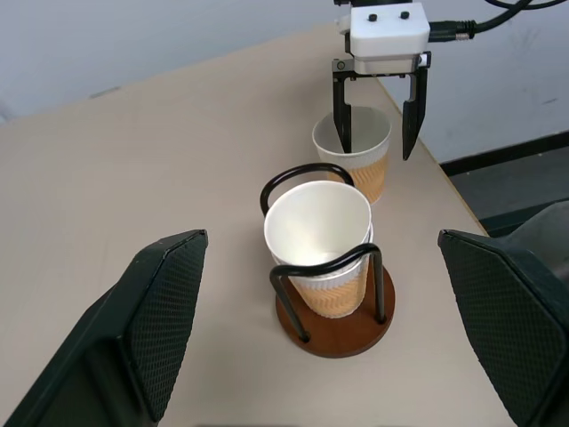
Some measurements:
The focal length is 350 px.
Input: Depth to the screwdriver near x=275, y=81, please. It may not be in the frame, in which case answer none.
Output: none
Input: Locate a loose paper cup and estimate the distance from the camera (cm). It may not be in the frame, in which case answer none.
Output: x=355, y=160, 31.9 cm
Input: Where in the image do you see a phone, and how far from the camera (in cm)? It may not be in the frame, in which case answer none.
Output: none
